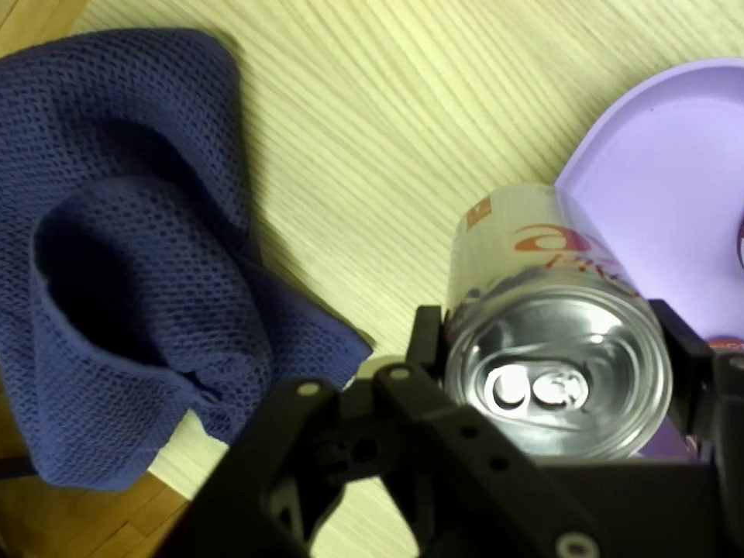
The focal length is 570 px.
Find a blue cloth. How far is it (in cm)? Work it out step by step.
Location: (183, 264)
Opposite edges: (19, 51), (188, 410)
Size in the image = sqrt((188 - 19)^2 + (410 - 51)^2) = 397 px
Real size ≈ 18.6 cm
Distance from the camera = focal length * real size / size in the image = 570 * 18.6 / 397 = 26.7 cm
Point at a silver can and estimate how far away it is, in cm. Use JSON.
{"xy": [555, 310], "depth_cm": 13.4}
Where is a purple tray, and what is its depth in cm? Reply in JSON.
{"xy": [656, 178], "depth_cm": 26.7}
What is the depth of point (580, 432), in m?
0.139
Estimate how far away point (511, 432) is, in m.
0.140
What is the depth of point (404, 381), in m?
0.121
